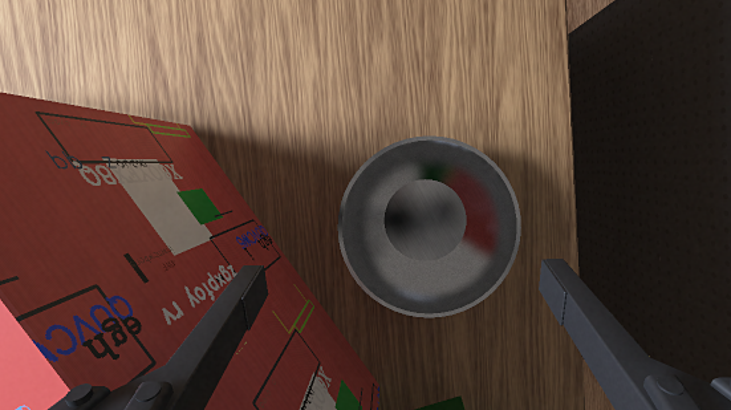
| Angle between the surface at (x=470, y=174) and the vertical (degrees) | 47 |
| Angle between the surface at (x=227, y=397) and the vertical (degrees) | 0 |
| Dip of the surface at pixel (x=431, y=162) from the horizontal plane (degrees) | 39 |
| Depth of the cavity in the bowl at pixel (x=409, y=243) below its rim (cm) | 3.0 |
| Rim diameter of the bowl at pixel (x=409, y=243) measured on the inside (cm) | 10.8 |
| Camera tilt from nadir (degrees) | 8 |
